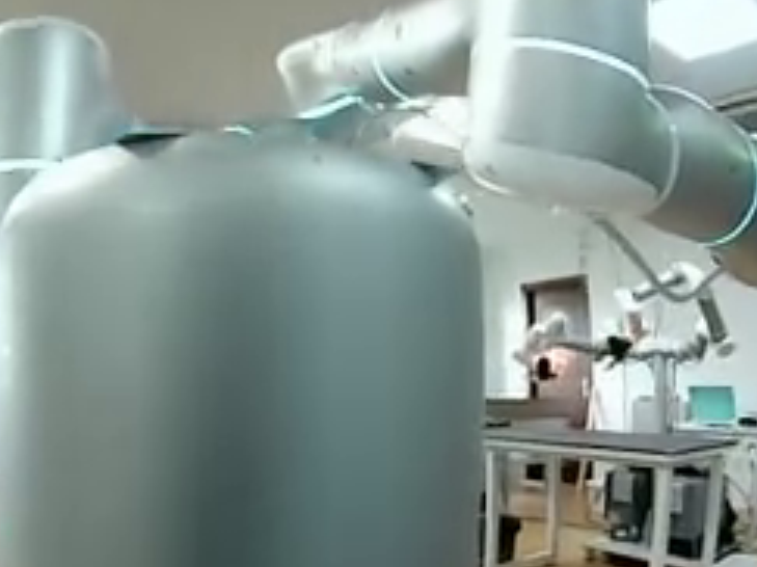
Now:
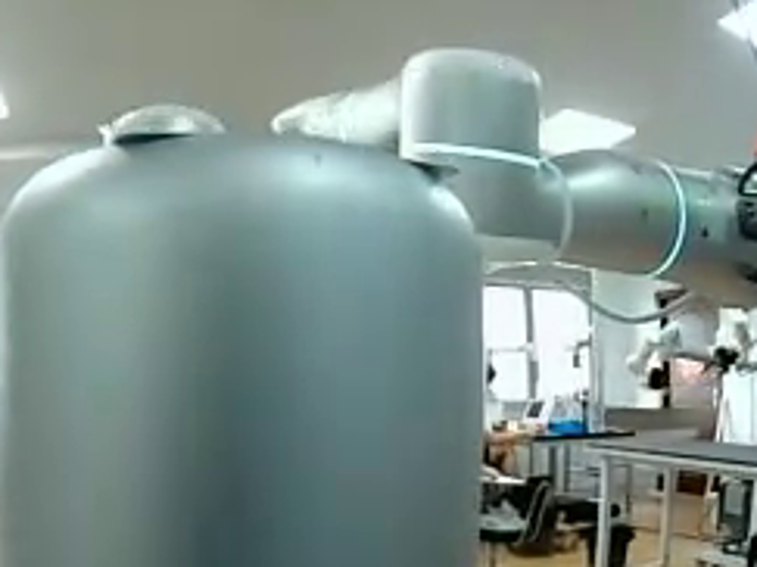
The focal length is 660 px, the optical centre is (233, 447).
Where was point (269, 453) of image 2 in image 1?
moved
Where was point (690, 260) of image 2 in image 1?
[754, 229]
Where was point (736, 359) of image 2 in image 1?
[628, 349]
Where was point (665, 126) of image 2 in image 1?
hidden
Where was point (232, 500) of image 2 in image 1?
moved
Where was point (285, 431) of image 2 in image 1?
moved
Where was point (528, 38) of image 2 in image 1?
hidden
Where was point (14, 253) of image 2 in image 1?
moved
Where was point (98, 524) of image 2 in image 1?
moved
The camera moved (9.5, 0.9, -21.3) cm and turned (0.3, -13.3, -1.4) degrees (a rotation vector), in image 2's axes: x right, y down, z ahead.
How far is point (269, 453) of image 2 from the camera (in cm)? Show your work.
Match in image 1: it moved, so can't triangulate
Depth ≈ 6.1 cm
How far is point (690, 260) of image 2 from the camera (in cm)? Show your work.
Match in image 1: (754, 229)
Lens distortion: too large to triangulate
Depth ≈ 50.8 cm
